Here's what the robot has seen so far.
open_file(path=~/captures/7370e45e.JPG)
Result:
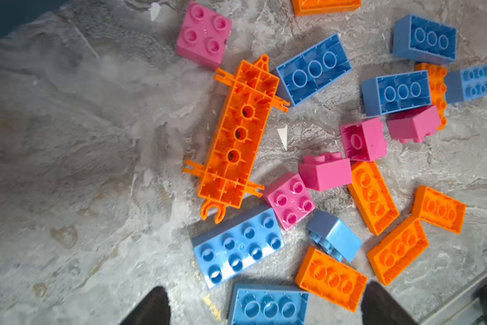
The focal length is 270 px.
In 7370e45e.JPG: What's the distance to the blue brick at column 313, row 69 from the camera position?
~0.222 metres
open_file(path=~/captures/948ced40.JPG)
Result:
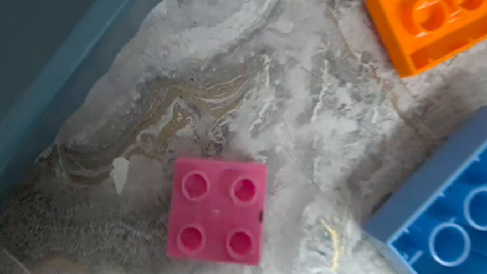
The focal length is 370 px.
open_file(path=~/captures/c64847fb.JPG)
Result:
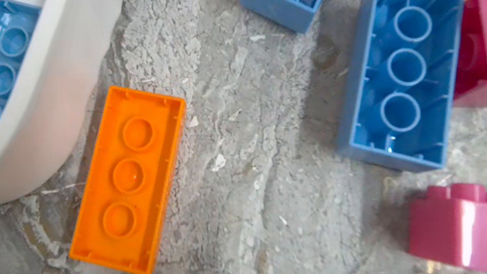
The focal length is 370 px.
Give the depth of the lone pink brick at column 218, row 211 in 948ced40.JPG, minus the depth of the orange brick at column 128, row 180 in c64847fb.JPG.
-0.021 metres
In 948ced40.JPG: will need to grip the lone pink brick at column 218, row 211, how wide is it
~0.031 metres
